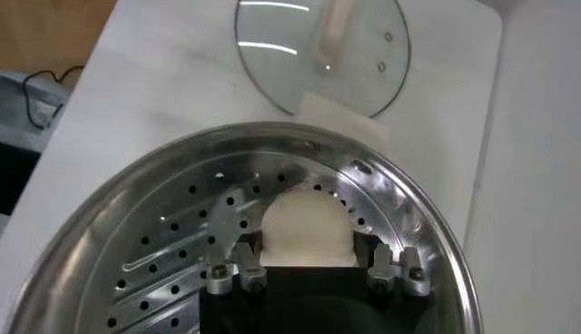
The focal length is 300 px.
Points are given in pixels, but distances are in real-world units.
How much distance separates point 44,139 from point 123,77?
0.62m

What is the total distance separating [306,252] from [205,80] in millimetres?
302

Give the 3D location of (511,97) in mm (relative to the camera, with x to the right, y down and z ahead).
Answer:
(351, -114, 475)

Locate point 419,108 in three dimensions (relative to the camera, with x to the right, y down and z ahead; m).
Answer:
(0.202, -0.096, 0.476)

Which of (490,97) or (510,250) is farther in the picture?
(490,97)

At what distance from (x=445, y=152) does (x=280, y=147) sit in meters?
0.33

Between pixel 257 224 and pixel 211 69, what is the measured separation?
0.26 m

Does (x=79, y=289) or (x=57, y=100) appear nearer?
(x=79, y=289)

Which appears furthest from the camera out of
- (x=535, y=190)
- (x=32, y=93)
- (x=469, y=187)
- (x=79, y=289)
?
(x=32, y=93)

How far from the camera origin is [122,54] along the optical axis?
0.40m

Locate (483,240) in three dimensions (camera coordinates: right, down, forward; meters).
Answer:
(0.283, 0.107, 0.441)

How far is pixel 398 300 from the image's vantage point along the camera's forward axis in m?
0.14

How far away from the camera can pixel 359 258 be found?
0.21 meters

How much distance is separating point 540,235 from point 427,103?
239 millimetres

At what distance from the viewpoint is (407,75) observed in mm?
478

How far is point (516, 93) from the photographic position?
468 mm

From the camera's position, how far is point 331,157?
10.49 inches

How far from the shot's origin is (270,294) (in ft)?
0.47

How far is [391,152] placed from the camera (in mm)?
455

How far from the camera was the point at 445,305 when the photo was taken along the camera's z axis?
0.787 feet

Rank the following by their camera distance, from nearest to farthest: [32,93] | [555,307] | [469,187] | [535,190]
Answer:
[555,307]
[535,190]
[469,187]
[32,93]

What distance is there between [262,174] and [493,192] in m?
0.38

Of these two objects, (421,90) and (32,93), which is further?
(32,93)
